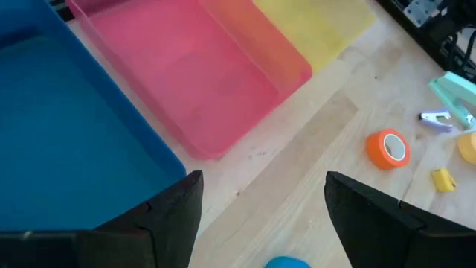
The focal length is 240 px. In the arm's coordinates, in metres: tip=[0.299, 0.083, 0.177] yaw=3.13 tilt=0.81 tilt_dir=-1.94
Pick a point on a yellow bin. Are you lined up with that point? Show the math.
Yellow bin: pixel (321, 24)
Going straight down, the gripper lands at: (192, 213)
Offset right in the image ~ 0.211 m
Offset up in the image ~ 0.340 m
Image right, in the arm's axes = (cos(yaw), sin(yaw)) = (cos(3.13), sin(3.13)) = (-1.000, 0.012)
Image up, in the arm's axes = (-sin(yaw), cos(yaw)) = (-0.012, -1.000)
Move = offset right * image right + offset up * image up = 0.211 * (-1.000, 0.012) + 0.340 * (-0.012, -1.000) = (-0.215, -0.337) m
Goal = tip + move = (0.299, 0.083) + (-0.215, -0.337) = (0.084, -0.254) m
Length of the move = sqrt((-0.215)**2 + (-0.337)**2) = 0.400 m
Lined up (within 0.02 m)? 0.400 >= 0.02, so no
